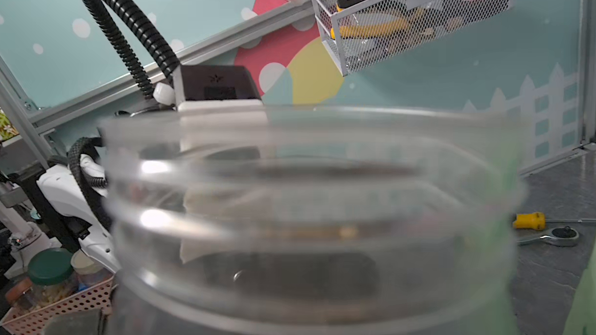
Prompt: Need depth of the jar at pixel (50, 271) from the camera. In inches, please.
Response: 26.7 inches

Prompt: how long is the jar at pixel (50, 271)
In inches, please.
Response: 4.1 inches

